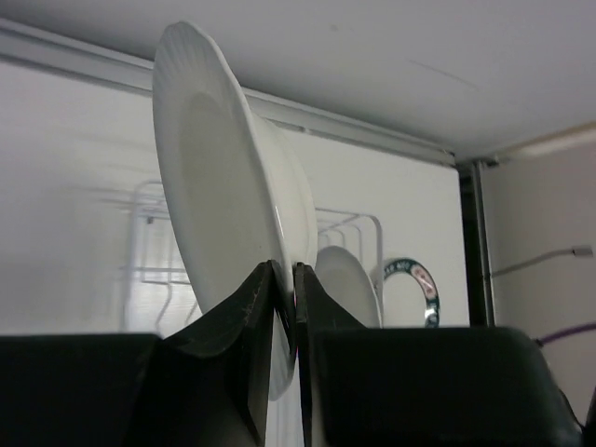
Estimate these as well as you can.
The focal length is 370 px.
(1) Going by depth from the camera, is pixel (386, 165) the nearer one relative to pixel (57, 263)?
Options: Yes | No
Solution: No
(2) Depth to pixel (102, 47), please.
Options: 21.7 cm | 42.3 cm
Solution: 42.3 cm
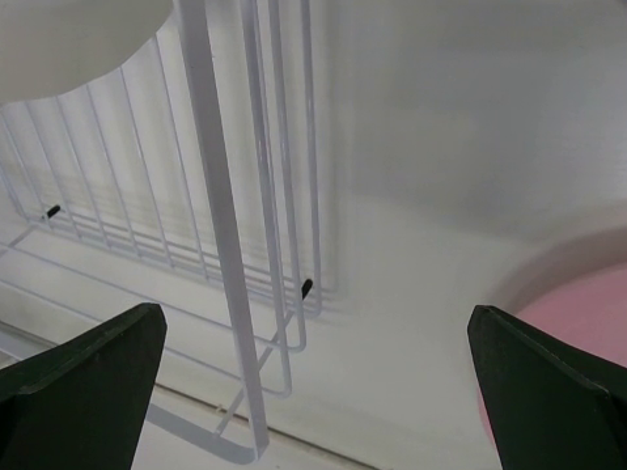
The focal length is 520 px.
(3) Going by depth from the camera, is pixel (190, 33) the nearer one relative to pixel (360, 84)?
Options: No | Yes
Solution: Yes
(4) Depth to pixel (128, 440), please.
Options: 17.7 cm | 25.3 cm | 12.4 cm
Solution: 12.4 cm
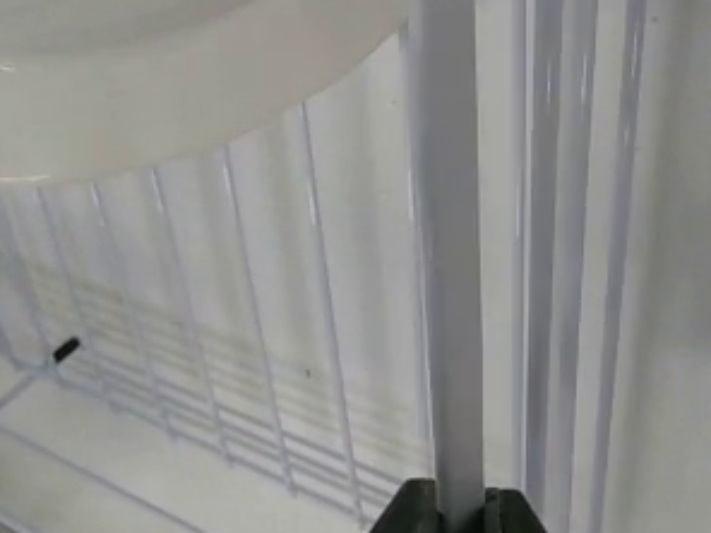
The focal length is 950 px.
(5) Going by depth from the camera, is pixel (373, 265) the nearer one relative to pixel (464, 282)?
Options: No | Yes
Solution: No
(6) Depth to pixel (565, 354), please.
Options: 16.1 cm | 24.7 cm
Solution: 24.7 cm
